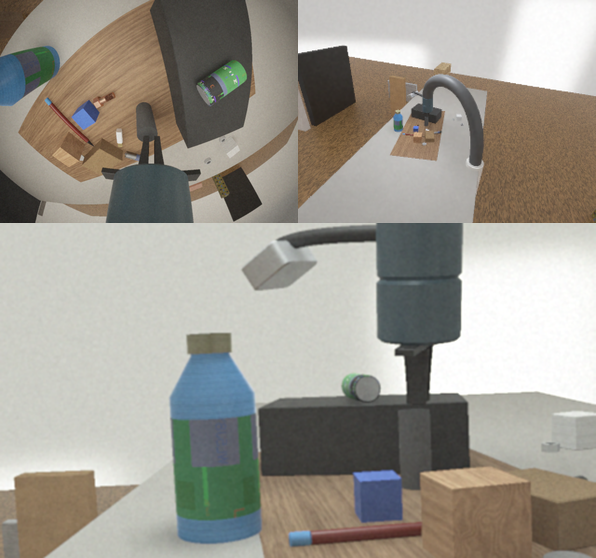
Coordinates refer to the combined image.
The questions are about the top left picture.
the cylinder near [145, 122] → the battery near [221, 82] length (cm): 10
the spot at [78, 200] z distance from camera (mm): 419
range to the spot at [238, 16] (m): 0.08
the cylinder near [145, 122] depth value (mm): 153
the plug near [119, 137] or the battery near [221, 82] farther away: plug
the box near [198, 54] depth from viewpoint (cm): 11
